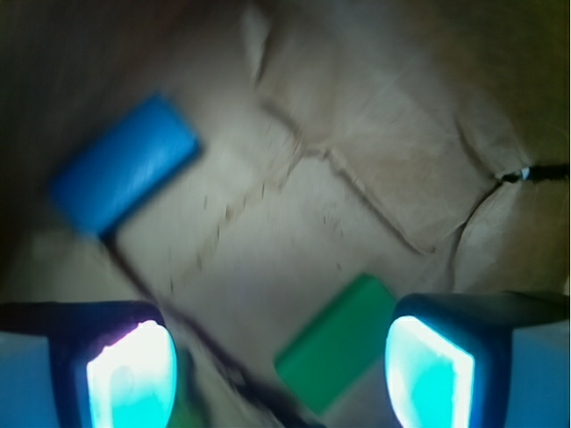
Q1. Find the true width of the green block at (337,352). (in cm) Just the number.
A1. 3.4

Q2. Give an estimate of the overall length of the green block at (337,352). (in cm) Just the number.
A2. 6.4

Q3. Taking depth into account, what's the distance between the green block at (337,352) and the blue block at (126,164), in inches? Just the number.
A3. 5.0

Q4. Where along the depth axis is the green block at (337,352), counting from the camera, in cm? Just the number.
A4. 13.4

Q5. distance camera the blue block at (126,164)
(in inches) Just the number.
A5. 5.0

